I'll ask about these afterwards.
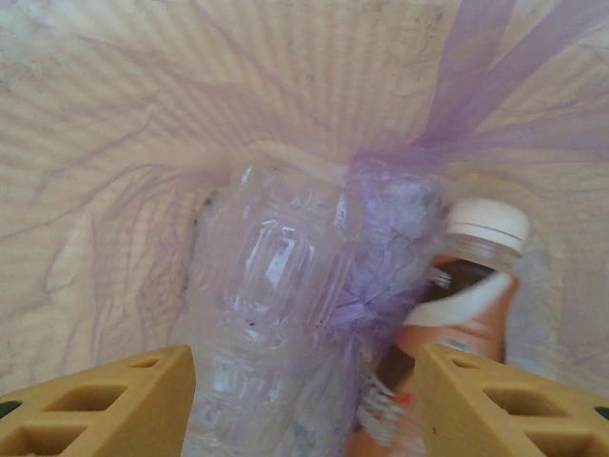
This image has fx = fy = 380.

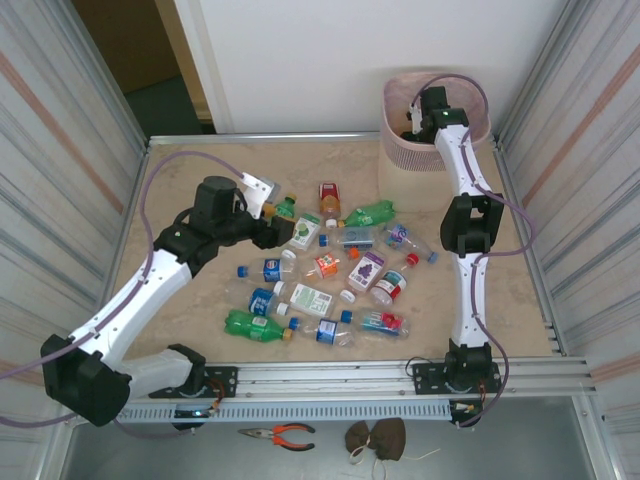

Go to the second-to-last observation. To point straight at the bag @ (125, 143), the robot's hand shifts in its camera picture up.
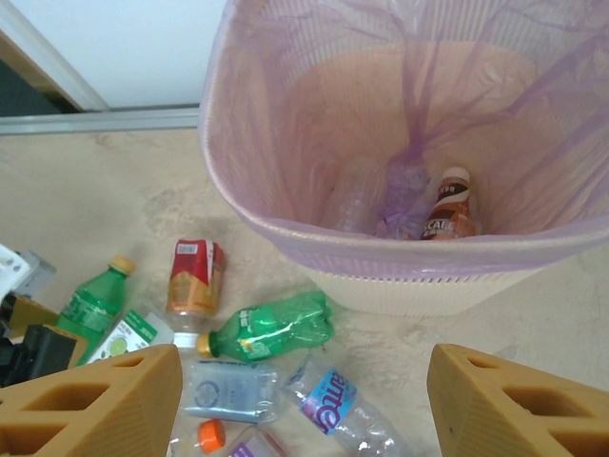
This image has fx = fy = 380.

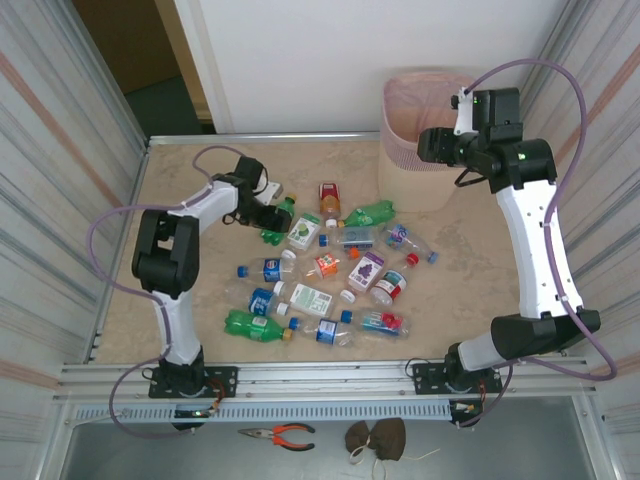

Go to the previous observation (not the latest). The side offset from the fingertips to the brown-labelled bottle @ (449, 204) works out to 163 mm to the right.
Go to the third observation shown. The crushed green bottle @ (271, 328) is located 326 mm from the end effector's fingertips.
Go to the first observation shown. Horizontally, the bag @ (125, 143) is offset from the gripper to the left.
